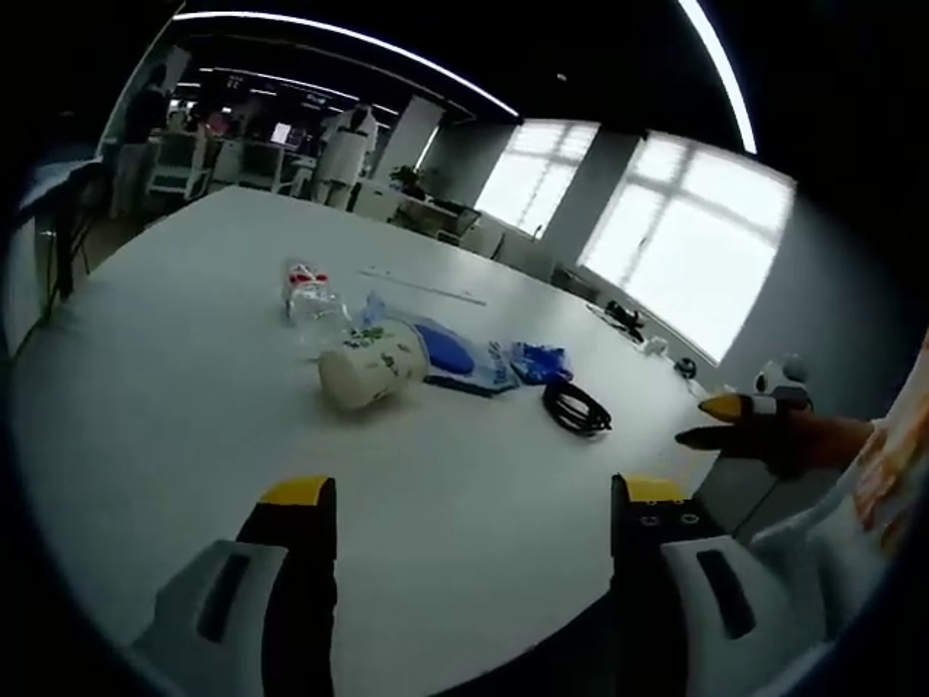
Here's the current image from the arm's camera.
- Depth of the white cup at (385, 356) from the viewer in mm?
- 242 mm.
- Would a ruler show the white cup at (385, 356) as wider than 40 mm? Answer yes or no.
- Yes.
